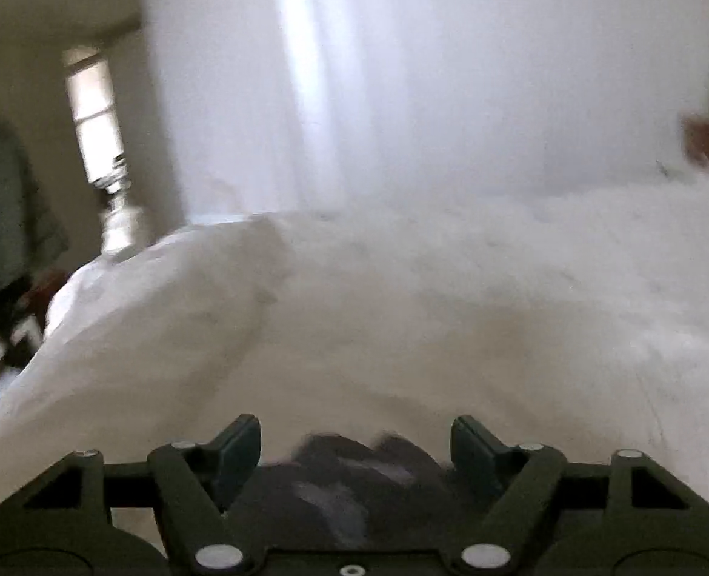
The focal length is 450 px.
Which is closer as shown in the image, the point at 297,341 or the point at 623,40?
the point at 297,341

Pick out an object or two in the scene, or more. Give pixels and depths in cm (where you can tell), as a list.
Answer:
- lamp (119, 213)
- rumpled white duvet (137, 317): 39.1 cm
- dark garment (343, 486)
- window (91, 110)

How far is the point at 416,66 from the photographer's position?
1379 mm

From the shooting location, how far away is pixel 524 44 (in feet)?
4.36

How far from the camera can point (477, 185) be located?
5.052 feet

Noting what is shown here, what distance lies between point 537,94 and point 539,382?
137.8 cm

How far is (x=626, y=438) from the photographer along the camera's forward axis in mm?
286

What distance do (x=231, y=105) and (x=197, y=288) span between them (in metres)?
1.36

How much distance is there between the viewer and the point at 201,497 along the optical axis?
0.07 meters

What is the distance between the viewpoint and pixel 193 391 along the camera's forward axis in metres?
0.35

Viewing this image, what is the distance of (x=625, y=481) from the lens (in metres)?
0.07

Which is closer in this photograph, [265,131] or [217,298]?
[217,298]

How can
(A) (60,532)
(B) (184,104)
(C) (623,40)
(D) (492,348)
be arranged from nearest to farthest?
1. (A) (60,532)
2. (D) (492,348)
3. (C) (623,40)
4. (B) (184,104)

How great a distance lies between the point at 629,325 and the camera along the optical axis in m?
0.41

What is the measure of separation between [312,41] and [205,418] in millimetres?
1404

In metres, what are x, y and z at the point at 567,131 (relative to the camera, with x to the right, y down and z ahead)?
(0.761, -0.578, 1.446)

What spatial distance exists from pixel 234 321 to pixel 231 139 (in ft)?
4.57

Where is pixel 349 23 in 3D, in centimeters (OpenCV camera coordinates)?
(-1.8, -88.5, 133.2)
